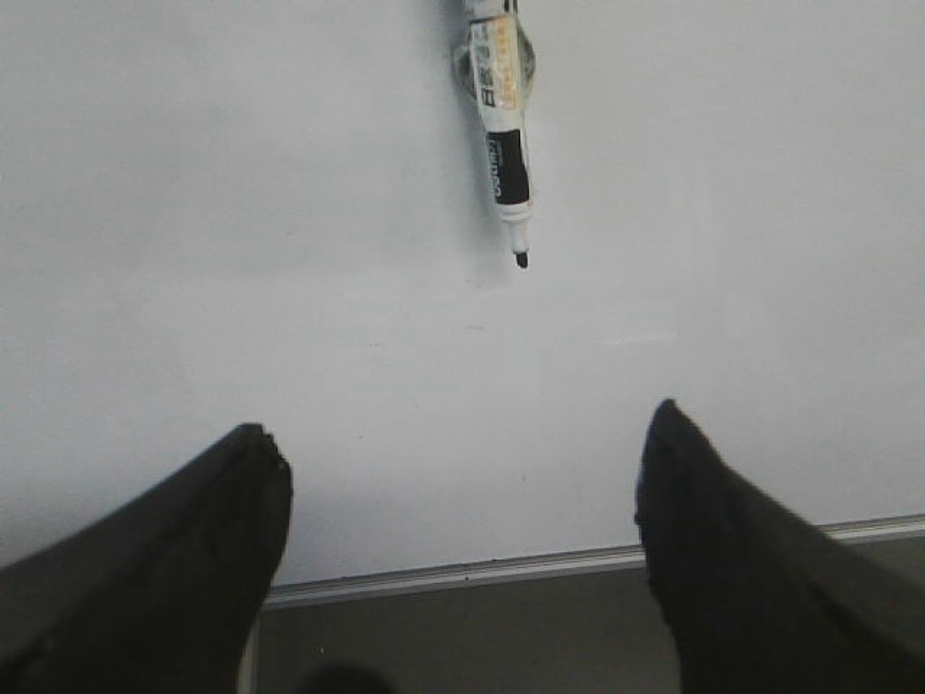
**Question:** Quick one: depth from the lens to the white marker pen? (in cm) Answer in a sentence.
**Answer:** That's 23.8 cm.

